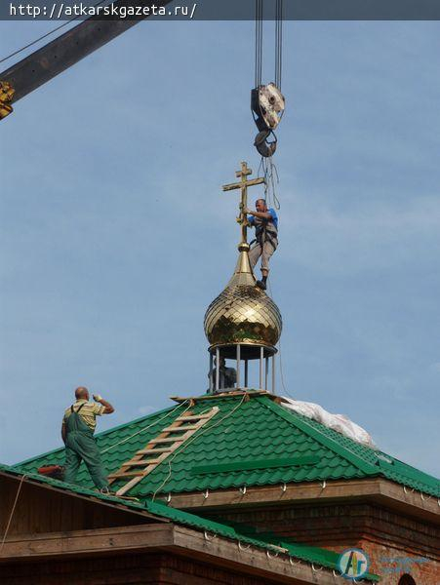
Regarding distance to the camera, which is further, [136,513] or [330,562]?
[330,562]

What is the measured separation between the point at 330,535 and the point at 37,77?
8022 mm

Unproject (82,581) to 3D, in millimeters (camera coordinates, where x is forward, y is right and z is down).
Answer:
(18609, -1722, 3622)

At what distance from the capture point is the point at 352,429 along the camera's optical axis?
87.3ft

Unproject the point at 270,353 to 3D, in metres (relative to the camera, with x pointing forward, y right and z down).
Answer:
(27.75, 0.95, 1.14)

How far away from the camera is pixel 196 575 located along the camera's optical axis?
18.7m

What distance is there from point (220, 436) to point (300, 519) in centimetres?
253

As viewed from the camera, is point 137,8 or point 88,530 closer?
point 88,530

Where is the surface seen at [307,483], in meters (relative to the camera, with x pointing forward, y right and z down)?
(22.16, 1.31, 2.84)

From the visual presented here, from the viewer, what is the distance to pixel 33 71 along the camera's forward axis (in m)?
21.5

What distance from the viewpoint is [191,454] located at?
24.0 meters

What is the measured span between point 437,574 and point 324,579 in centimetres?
445

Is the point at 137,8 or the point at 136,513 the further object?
the point at 137,8

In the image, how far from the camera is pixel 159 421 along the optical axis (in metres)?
26.0

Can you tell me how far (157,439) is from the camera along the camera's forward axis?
81.8ft

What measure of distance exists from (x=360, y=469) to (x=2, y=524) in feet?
19.3

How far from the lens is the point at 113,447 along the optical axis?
998 inches

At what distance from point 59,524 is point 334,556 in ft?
16.6

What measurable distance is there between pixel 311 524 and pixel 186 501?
1.94 m

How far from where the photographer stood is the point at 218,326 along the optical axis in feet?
90.3

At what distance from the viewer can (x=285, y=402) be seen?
26188 millimetres
